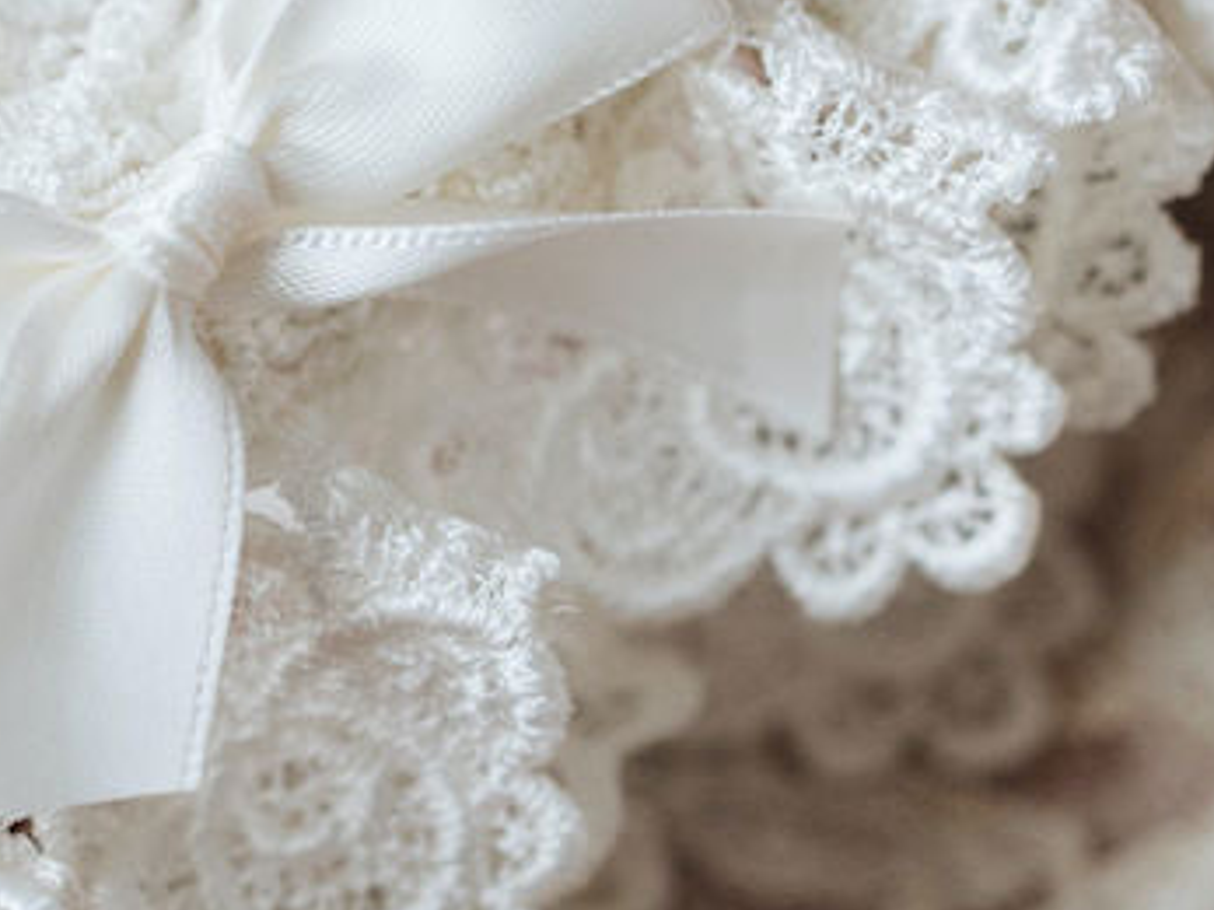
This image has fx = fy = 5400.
[request] what is distance of the satin ribbon to the camera
(in cm) Digits only.
[reply] 25.9
[request] what depth is the bow tail at (x=78, y=568) at
(in cm) Digits only.
[reply] 25.9
